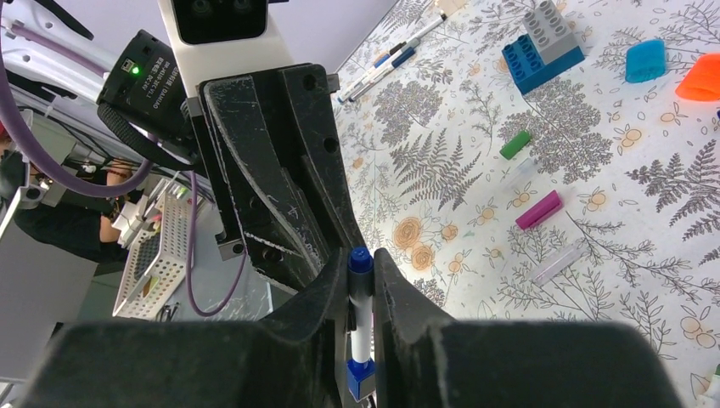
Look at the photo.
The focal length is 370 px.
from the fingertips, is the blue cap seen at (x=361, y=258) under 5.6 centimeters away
yes
